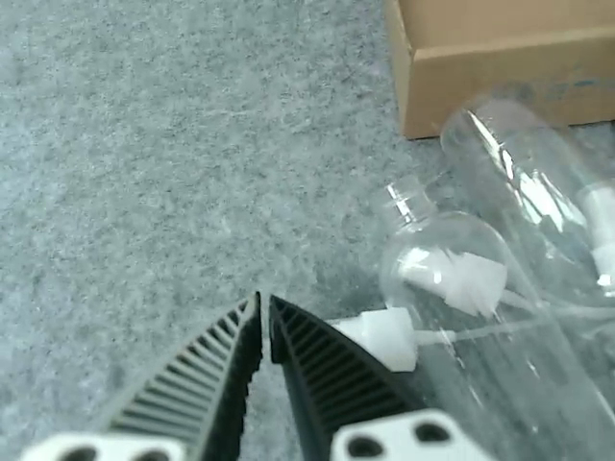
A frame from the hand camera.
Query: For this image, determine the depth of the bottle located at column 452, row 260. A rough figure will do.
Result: 16 cm
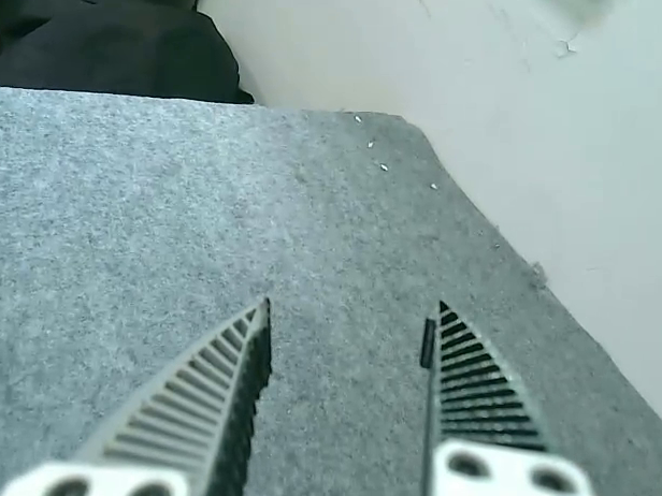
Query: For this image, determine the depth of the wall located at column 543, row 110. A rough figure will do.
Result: 51 cm
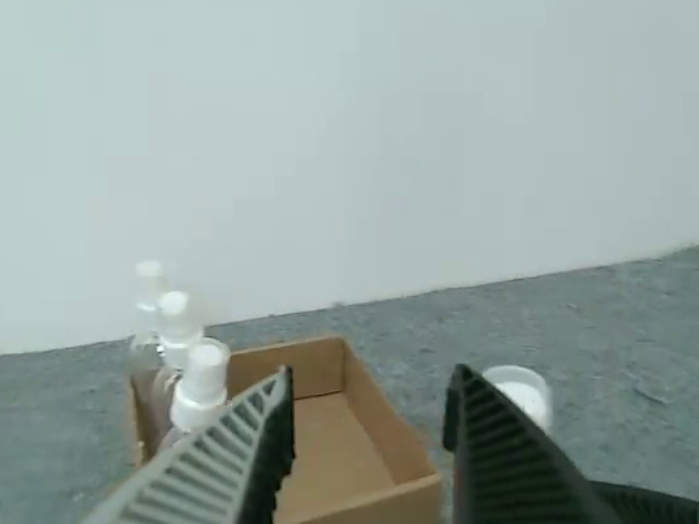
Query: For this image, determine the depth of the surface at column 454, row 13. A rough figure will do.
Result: 47 cm
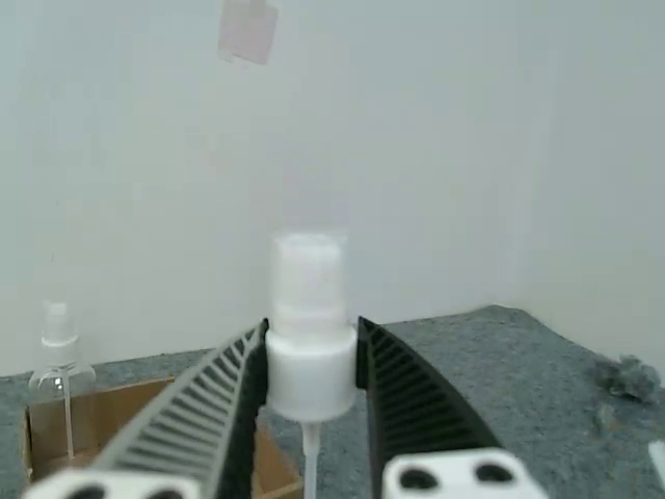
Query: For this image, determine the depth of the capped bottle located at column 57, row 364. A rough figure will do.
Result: 31 cm
